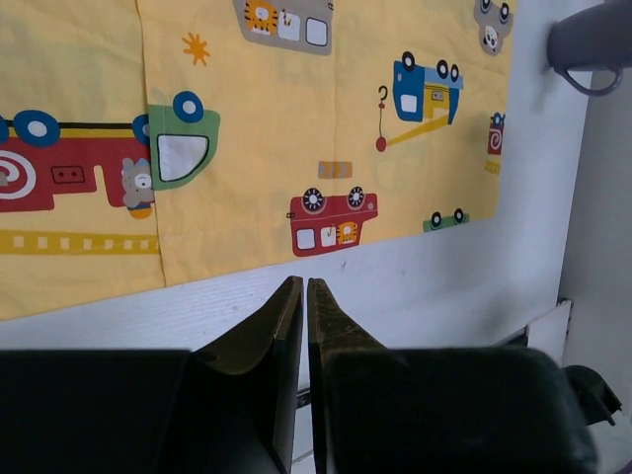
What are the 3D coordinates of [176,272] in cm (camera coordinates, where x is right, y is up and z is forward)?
(-9.5, -2.0, 25.6)

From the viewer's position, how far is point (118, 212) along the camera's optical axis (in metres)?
0.228

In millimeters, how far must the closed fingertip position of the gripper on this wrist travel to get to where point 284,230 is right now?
160

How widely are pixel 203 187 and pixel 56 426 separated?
0.238 m

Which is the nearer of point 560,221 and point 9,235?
point 9,235

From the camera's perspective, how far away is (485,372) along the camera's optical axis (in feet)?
0.107

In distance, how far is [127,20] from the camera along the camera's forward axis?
211mm

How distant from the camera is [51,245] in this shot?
0.210 meters

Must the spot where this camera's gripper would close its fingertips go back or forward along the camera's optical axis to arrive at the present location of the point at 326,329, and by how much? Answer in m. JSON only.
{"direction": "back", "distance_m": 0.058}

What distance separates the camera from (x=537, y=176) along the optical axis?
1.898 feet

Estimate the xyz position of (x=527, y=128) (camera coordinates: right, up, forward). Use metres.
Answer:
(0.290, 0.158, 0.532)

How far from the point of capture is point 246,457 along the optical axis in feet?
0.217

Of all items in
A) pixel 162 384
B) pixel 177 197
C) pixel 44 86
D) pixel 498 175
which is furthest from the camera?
pixel 498 175

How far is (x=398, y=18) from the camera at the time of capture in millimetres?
338

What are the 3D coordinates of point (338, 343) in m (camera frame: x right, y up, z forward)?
(0.004, -0.022, 0.083)

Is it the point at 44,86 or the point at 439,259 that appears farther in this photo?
the point at 439,259

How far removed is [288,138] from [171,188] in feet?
0.314

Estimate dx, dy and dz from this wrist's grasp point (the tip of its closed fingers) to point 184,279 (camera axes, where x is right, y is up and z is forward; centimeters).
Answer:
(-8.5, -0.9, 11.1)

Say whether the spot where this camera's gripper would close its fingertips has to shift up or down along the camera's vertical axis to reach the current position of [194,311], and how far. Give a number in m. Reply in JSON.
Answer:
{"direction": "down", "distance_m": 0.032}

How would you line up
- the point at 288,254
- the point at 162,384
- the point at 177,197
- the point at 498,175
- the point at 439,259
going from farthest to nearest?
the point at 498,175 → the point at 439,259 → the point at 288,254 → the point at 177,197 → the point at 162,384

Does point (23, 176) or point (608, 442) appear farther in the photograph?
point (608, 442)

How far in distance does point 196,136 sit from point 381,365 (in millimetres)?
240

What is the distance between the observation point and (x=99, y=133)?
0.702 ft

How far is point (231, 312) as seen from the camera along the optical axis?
0.290 m

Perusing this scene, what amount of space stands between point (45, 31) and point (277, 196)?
0.164m

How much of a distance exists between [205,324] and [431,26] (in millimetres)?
338

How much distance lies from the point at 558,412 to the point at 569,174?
2.515 feet
